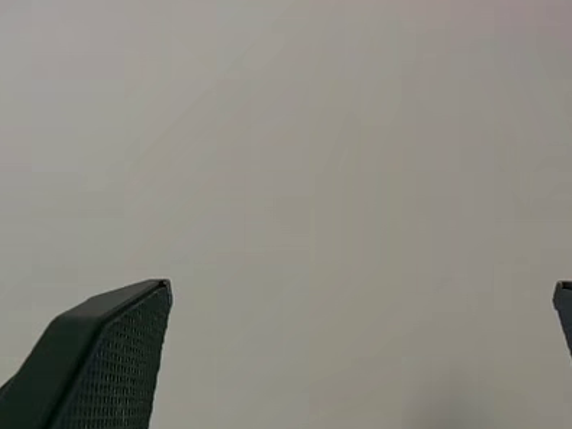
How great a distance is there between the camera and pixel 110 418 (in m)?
0.07

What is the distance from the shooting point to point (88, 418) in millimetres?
66

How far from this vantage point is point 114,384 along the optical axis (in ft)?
0.24

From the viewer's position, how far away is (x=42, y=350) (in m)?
0.07

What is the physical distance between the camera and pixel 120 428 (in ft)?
0.25
